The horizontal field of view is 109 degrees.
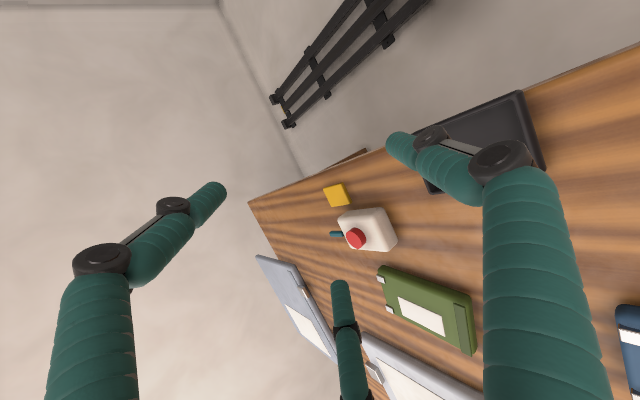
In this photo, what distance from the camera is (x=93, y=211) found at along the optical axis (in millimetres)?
1258

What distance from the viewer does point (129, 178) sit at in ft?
4.45

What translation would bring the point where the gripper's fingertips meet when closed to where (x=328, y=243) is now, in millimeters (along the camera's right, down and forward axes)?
(26, 115, 493)

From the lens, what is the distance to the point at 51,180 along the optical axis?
3.891ft

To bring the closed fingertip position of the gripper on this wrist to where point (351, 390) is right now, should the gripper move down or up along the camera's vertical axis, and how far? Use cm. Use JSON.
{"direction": "down", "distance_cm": 9.2}

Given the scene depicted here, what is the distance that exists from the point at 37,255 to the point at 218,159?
39.86 inches

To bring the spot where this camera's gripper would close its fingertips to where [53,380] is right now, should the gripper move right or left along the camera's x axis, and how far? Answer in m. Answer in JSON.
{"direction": "left", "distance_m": 0.058}

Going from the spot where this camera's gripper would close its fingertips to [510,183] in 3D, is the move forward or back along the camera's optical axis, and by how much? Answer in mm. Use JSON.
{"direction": "back", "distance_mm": 107}

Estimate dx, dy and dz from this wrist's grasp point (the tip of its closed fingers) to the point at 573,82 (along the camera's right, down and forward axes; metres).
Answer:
(0.221, -0.112, 0.031)

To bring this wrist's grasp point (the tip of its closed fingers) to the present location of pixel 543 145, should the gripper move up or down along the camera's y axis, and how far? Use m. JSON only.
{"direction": "up", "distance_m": 0.065}

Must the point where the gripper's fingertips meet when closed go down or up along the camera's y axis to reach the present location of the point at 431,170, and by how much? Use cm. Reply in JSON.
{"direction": "up", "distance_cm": 2.2}

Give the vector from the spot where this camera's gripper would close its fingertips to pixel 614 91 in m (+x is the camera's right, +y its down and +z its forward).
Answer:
(0.239, -0.098, 0.018)

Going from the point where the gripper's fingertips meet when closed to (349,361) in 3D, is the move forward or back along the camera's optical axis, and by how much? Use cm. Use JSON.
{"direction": "back", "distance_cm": 3.2}

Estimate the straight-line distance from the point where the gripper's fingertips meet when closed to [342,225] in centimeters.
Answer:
32.5

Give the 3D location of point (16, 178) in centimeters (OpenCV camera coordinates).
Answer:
(-149.0, -10.6, 112.3)

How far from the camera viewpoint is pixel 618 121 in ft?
0.62

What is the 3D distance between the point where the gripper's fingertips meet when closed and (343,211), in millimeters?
371

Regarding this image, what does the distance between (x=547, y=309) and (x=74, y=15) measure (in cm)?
220.2

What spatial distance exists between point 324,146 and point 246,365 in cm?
161.8

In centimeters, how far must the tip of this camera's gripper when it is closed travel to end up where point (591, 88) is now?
25.3
